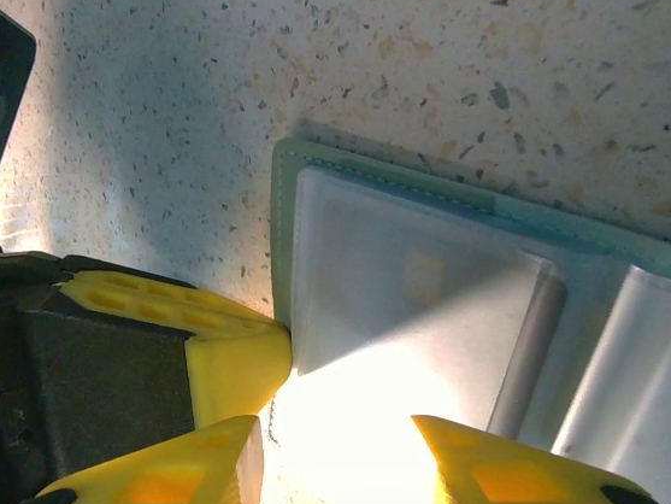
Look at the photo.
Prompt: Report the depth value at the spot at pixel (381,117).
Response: 10.7 cm

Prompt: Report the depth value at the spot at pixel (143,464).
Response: 6.9 cm

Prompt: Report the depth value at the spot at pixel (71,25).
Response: 19.4 cm

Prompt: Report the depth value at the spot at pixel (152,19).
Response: 15.6 cm

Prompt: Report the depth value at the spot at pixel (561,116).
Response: 8.3 cm

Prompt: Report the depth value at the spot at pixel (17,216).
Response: 31.0 cm

